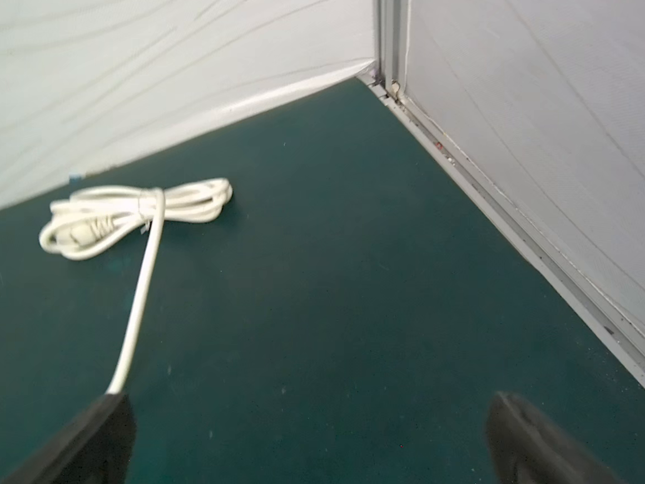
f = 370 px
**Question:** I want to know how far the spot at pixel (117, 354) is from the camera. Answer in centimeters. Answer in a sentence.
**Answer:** The spot at pixel (117, 354) lies at roughly 27.9 cm from the camera.

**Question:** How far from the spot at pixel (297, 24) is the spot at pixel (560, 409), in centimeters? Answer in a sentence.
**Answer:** A straight line from the spot at pixel (560, 409) to the spot at pixel (297, 24) would be 40.7 cm long.

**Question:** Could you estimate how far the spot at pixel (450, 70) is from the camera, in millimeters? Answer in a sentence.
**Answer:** From the lens, the spot at pixel (450, 70) is about 403 mm away.

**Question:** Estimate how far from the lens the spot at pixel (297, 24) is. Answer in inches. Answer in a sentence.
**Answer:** Seen from the camera, the spot at pixel (297, 24) lies at a depth of 16.3 in.

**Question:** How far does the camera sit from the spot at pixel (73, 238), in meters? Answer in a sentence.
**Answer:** The distance from the camera to the spot at pixel (73, 238) is 0.331 m.

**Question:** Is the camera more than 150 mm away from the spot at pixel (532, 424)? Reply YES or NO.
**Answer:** NO

